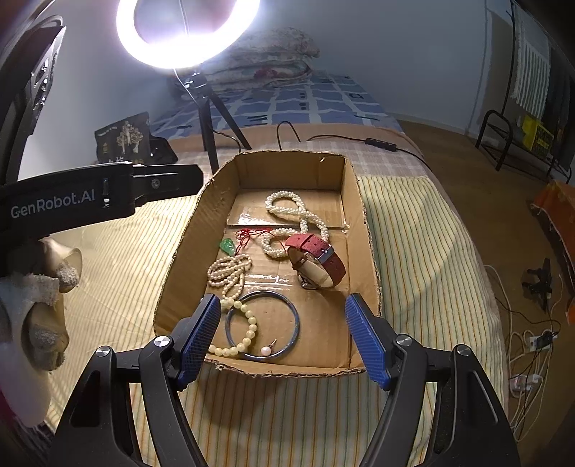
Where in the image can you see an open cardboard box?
[288, 169]

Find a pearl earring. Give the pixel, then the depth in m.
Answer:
[266, 350], 0.177 m

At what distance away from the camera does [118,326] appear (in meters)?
0.203

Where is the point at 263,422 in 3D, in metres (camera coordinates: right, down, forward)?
(-0.017, 0.159, 0.141)

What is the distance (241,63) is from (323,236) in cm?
102.5

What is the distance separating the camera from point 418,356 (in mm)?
62

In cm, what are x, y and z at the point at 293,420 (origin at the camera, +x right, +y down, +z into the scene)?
(0.9, 15.4, 14.1)

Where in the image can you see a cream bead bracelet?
[244, 331]

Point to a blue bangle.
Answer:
(262, 325)

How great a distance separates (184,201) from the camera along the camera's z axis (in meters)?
0.331

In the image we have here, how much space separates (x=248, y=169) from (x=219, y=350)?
0.784ft

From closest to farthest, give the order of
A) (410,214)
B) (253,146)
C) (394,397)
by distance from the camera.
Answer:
1. (394,397)
2. (410,214)
3. (253,146)

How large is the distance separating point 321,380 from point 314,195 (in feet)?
0.771

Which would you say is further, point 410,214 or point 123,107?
point 123,107

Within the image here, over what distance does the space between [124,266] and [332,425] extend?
323 mm

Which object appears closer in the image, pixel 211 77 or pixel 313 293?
pixel 313 293

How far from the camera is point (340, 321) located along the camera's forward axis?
193mm

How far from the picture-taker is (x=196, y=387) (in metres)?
0.163

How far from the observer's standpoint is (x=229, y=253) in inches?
9.95

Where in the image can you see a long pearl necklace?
(288, 205)

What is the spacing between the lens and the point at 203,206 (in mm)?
239

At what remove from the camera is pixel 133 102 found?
655mm

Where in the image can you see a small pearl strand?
(228, 269)
